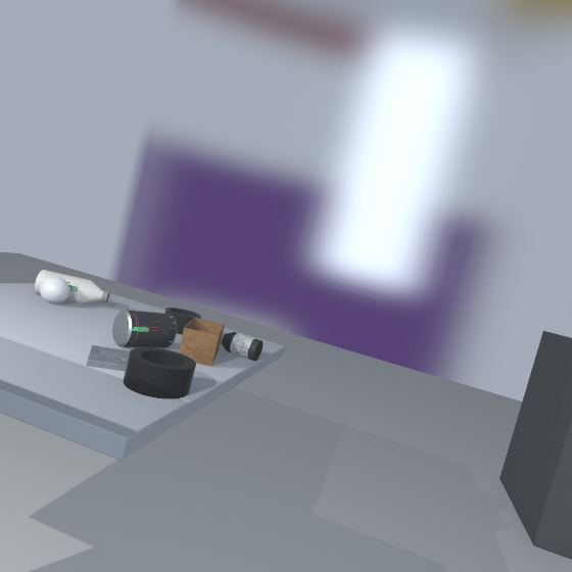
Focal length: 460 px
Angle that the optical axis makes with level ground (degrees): 4
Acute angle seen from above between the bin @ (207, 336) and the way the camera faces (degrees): 4
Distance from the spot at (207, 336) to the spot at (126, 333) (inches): 6.2
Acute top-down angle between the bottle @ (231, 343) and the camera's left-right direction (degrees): 19
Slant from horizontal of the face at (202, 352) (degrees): 90
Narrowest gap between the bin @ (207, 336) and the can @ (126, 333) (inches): 0.7
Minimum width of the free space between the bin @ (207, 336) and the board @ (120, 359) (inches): 3.4
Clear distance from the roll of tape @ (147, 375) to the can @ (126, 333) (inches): 4.8
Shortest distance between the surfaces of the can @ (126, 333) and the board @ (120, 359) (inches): 1.3
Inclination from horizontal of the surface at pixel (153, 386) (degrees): 90
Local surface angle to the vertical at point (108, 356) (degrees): 88
